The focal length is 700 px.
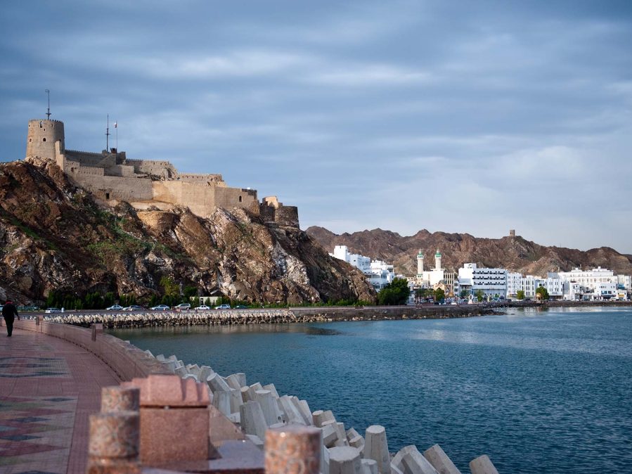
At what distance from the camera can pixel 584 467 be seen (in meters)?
19.2

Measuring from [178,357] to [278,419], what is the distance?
27825mm

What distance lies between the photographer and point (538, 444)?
2169cm

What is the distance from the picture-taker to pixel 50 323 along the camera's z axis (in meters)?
34.3

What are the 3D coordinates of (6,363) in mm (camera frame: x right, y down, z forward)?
(-8840, 3608, 20074)

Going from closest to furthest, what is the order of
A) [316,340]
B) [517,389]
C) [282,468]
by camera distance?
[282,468]
[517,389]
[316,340]

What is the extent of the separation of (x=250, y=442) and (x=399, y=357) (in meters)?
42.1

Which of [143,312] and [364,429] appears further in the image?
[143,312]

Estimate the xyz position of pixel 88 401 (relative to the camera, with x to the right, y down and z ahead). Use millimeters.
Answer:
(-4454, 3211, 13724)

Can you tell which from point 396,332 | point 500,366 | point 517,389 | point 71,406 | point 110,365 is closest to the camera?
point 71,406

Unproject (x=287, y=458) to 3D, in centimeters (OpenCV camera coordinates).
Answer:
(-16, 124, 393)

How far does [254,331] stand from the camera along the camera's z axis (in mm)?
70604

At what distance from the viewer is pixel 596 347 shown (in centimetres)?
5704

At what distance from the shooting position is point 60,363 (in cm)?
2028

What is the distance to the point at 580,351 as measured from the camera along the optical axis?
53244 millimetres

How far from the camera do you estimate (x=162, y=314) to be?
7836 centimetres

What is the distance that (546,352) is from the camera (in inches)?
2065

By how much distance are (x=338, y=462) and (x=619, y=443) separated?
52.2ft

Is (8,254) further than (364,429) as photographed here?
Yes

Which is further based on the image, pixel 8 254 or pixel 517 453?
pixel 8 254

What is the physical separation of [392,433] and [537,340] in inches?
1817

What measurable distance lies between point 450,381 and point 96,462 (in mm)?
33735

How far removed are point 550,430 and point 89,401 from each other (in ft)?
54.0
